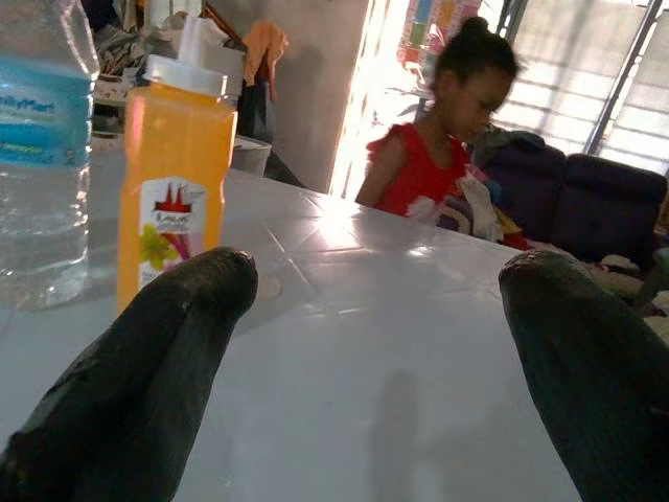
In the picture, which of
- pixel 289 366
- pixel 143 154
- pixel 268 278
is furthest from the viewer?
pixel 268 278

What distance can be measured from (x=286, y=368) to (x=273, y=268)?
151mm

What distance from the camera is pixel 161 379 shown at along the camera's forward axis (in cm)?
6.2

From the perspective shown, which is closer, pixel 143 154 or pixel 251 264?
pixel 251 264

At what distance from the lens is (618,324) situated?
69 millimetres

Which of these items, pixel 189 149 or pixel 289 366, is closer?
pixel 189 149

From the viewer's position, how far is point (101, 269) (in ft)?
1.048

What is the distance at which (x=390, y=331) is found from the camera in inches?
13.80

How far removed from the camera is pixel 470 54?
0.863 meters

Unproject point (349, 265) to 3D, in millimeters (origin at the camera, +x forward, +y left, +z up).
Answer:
(466, -18, -22)

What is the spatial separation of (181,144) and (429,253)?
421mm

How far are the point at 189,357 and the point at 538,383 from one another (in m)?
0.066

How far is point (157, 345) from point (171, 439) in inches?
0.63

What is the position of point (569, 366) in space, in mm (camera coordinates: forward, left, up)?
(72, -41, -21)

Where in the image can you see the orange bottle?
[172,194]

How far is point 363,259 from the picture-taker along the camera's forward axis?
1.605ft

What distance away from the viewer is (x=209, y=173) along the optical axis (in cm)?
21.7

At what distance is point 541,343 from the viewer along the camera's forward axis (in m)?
0.081
